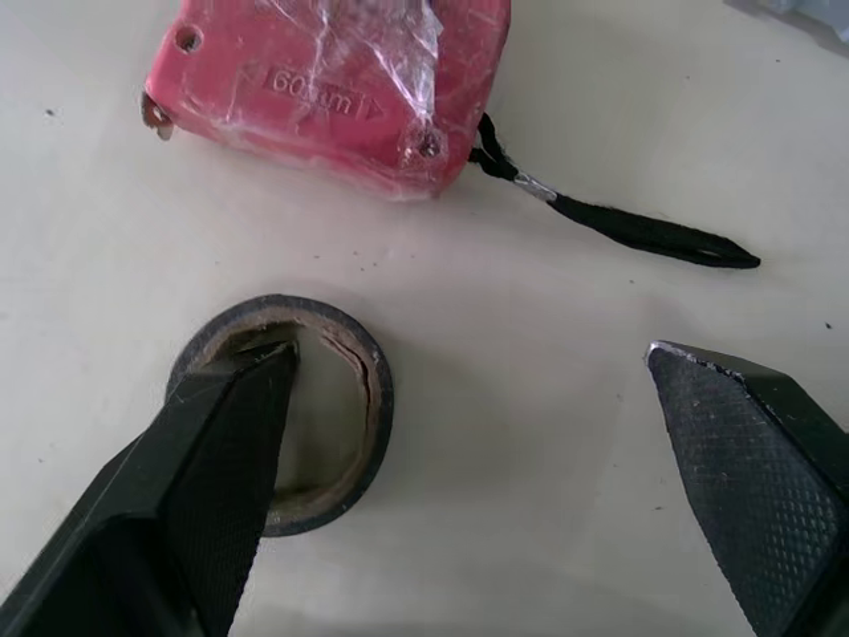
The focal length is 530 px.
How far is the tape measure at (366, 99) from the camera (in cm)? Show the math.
Actual size ≈ 6.3 cm
Edges: (149, 99), (487, 99)
Size in the image = 487 - 149 = 338 px
Depth = focal length × actual size / size in the image = 530 × 6.3 / 338 = 9.9 cm
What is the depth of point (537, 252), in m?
0.11
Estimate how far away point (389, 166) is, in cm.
9.7
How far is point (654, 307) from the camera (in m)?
0.11
